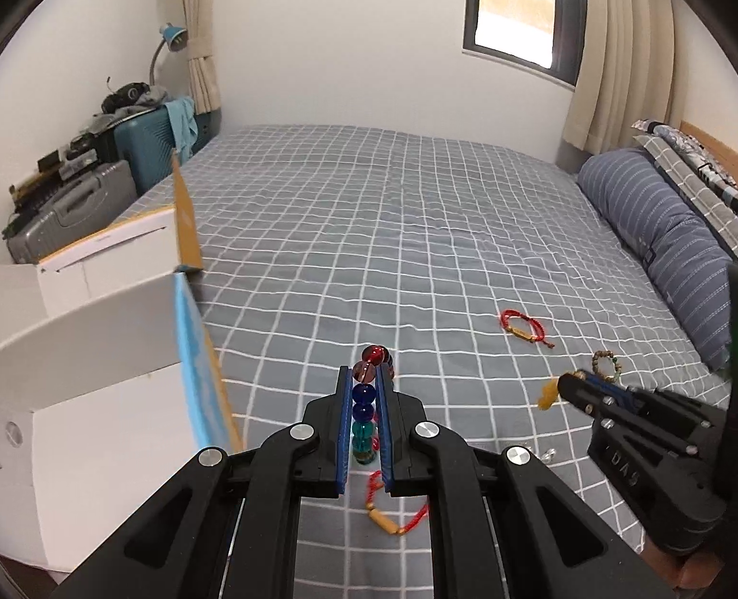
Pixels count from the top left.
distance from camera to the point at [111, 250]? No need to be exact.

0.34 meters

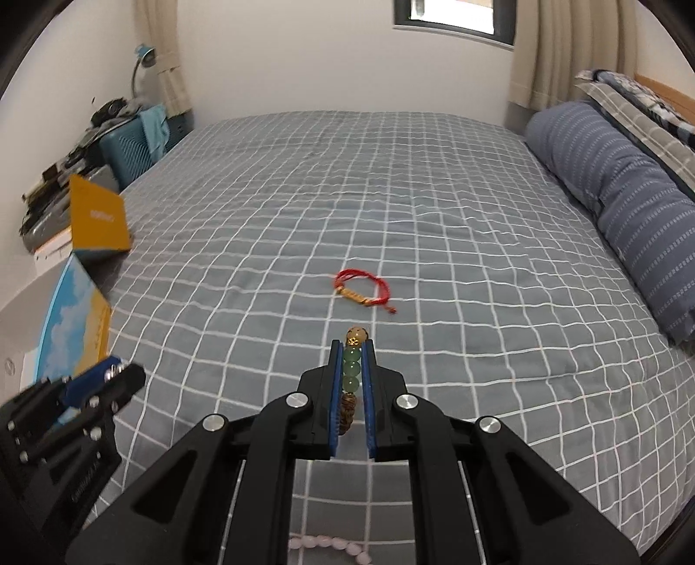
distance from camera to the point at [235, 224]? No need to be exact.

0.45 meters

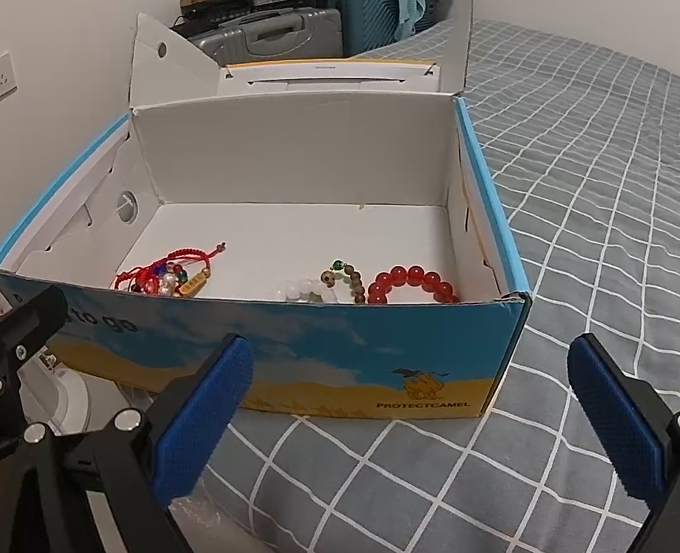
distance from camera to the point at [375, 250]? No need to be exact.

0.34 meters

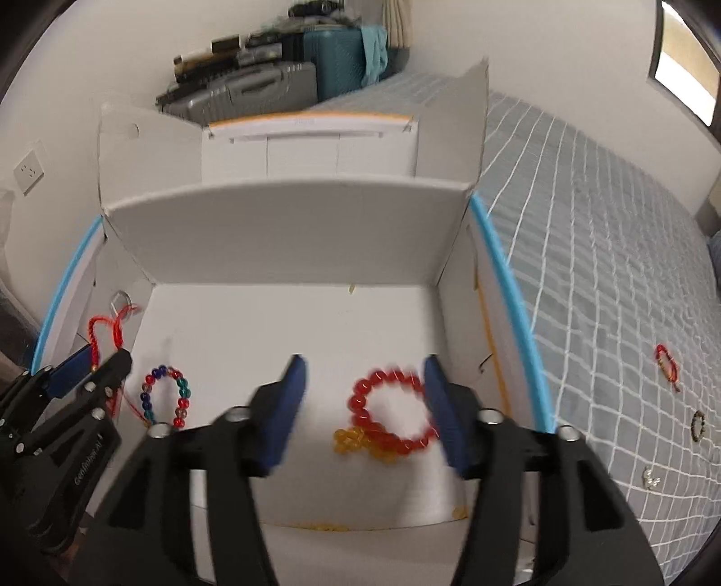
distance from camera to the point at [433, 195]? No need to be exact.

0.19 meters

